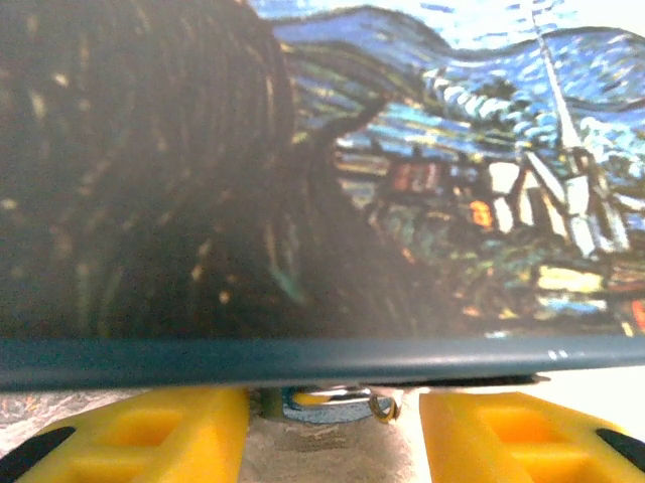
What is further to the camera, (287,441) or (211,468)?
(287,441)

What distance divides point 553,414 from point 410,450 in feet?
0.154

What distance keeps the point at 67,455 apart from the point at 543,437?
7.6 centimetres

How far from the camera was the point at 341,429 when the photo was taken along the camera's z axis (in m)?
0.100

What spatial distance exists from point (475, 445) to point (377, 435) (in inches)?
1.84

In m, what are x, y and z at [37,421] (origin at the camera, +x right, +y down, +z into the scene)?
(-0.059, 0.037, 0.082)

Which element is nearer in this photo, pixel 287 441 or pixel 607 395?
pixel 287 441

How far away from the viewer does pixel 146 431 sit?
7.3 centimetres

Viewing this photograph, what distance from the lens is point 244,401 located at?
0.091 metres

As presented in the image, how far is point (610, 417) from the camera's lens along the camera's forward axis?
127 mm

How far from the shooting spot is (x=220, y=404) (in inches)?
2.94

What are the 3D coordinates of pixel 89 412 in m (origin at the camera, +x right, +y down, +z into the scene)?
(-0.041, 0.031, 0.070)

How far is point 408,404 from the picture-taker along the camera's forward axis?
107 mm

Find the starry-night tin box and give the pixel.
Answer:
(423, 182)

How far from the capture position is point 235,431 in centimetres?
8.4

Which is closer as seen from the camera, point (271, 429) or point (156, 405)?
point (156, 405)

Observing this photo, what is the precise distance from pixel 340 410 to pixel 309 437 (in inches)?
0.43

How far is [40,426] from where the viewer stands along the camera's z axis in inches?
3.21
